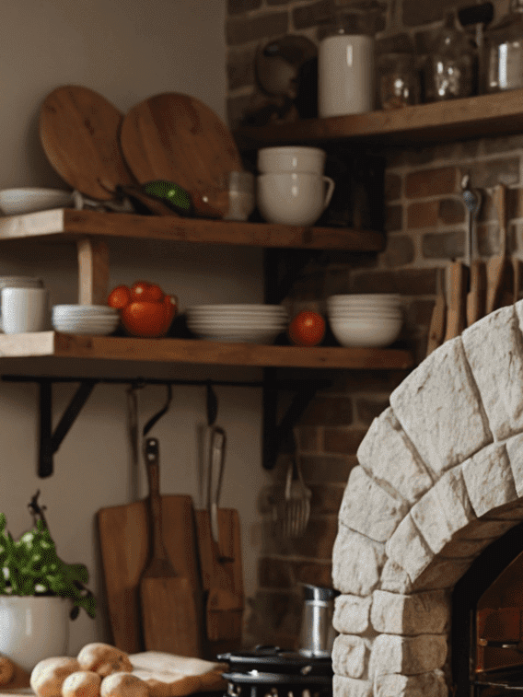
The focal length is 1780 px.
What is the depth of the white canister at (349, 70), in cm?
472.7
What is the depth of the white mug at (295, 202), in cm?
479.3
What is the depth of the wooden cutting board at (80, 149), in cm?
481.6
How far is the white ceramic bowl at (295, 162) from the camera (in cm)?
476.2
